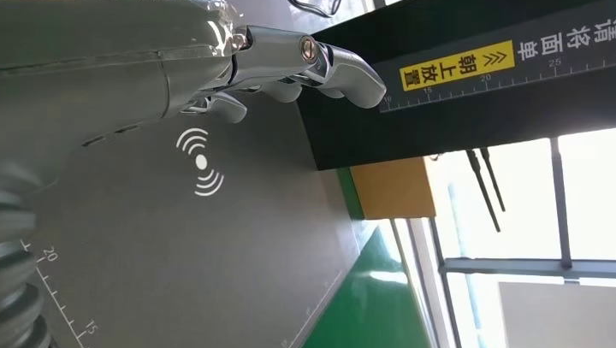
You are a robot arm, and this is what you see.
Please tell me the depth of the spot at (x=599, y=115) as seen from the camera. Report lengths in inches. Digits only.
12.1

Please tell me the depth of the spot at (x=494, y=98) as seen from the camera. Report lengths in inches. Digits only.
13.3

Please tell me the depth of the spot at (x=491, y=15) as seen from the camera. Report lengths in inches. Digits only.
12.5

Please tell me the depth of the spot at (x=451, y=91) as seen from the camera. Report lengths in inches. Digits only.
13.9

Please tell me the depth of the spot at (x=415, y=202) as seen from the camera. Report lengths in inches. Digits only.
24.0

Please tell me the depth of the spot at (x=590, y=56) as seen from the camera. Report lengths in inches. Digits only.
11.7

